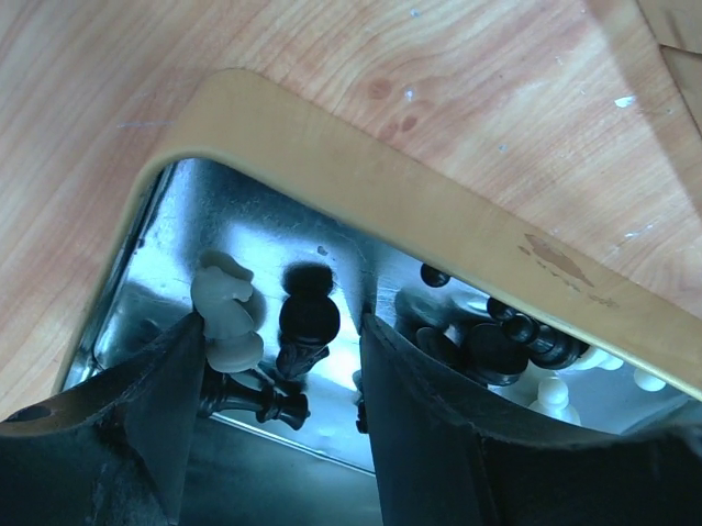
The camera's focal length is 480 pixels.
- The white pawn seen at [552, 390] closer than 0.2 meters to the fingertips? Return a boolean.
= true
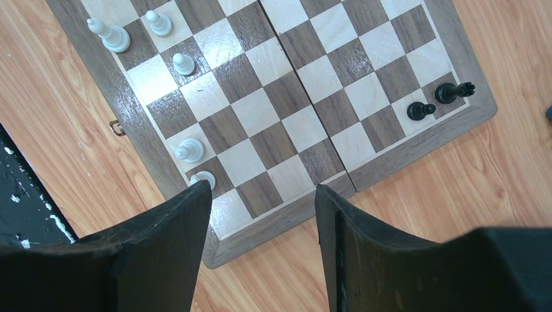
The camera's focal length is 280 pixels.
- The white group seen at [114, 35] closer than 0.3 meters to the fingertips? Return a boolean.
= true
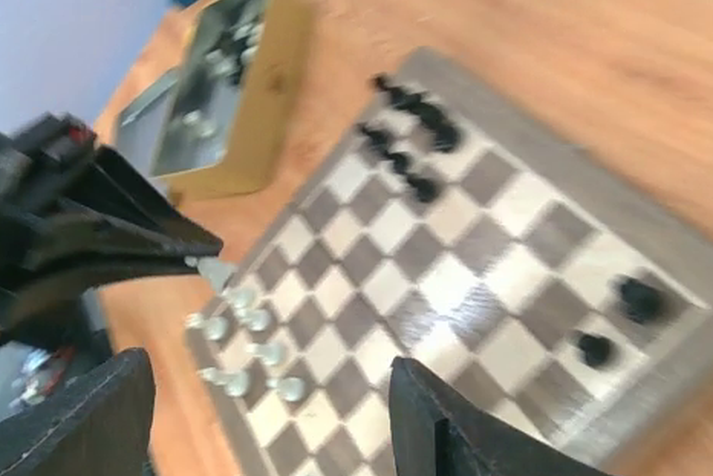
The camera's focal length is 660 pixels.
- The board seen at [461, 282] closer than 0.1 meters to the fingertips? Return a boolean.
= false
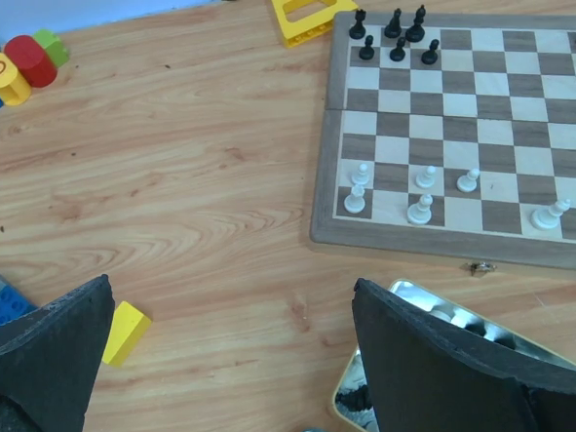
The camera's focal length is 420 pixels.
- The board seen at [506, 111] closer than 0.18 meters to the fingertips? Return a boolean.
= false
